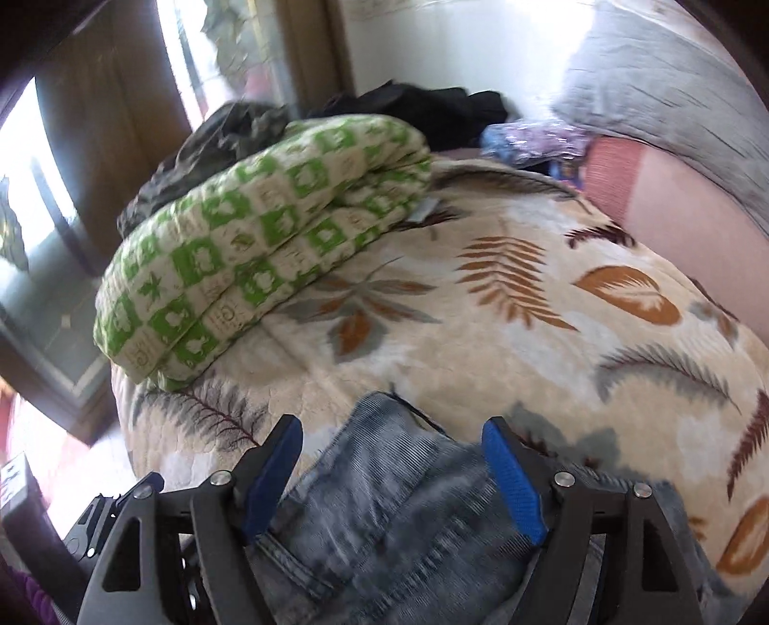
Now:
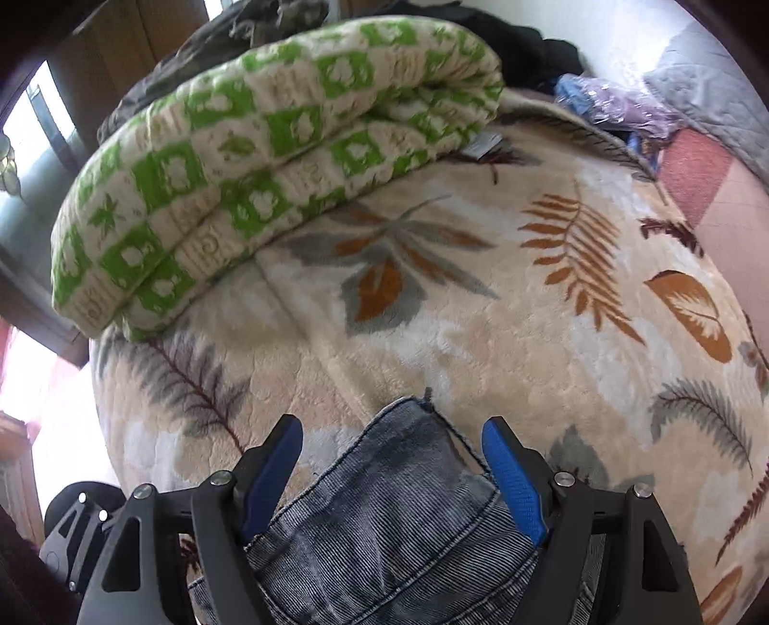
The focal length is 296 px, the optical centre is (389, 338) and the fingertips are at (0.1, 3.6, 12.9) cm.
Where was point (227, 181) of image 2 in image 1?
[238, 265]
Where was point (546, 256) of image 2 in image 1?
[479, 285]
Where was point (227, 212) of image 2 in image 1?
[239, 288]
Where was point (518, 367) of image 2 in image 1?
[463, 366]
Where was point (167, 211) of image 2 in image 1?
[198, 287]
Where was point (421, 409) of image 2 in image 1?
[388, 397]
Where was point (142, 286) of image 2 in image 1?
[178, 344]
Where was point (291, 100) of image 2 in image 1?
[275, 203]
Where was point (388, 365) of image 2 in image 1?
[365, 378]
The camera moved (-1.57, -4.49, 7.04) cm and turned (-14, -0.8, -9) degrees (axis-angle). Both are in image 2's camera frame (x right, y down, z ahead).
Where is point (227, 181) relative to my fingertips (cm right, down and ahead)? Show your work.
In image 1: (238, 265)
Lens distortion: too large to triangulate
Estimated depth ≈ 15.1 cm
Right of the camera ≈ -10.6 cm
Down from the camera ≈ -10.2 cm
From the fingertips = (right, down, depth) - fingertips = (-10.6, -10.2, 15.1) - (0.1, 3.6, 12.9) = (-10.7, -13.8, 2.2) cm
Would the fingertips close on that exact spot? no
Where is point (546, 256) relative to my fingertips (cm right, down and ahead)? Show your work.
In image 1: (479, 285)
Lens distortion: too large to triangulate
Estimated depth ≈ 21.4 cm
Right of the camera ≈ 13.1 cm
Down from the camera ≈ -6.8 cm
From the fingertips = (right, down, depth) - fingertips = (13.1, -6.8, 21.4) - (0.1, 3.6, 12.9) = (13.0, -10.4, 8.5) cm
Would the fingertips close on that exact spot? no
